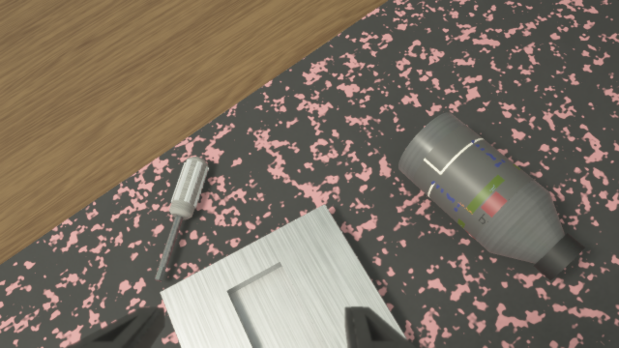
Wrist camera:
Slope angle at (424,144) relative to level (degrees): 30°
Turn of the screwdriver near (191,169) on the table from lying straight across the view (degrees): 79°
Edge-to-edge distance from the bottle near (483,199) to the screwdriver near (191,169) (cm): 14.9 cm
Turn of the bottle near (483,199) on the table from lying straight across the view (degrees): 50°
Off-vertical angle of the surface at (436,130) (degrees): 88°
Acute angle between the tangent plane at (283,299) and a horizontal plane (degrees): 0°
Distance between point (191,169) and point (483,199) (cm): 21.5 cm
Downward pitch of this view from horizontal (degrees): 62°
